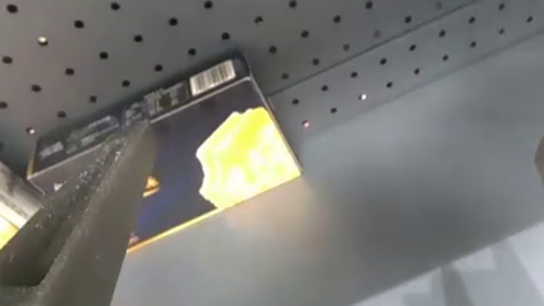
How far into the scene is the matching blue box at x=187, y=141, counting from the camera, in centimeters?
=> Roughly 33.7 cm.
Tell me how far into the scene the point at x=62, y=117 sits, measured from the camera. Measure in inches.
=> Roughly 13.7 in.
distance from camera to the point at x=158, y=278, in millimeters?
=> Roughly 373 mm.
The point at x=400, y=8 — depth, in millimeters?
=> Roughly 352 mm.
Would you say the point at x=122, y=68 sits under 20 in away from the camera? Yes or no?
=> Yes.
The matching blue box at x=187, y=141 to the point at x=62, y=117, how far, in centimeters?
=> Roughly 8.8 cm.
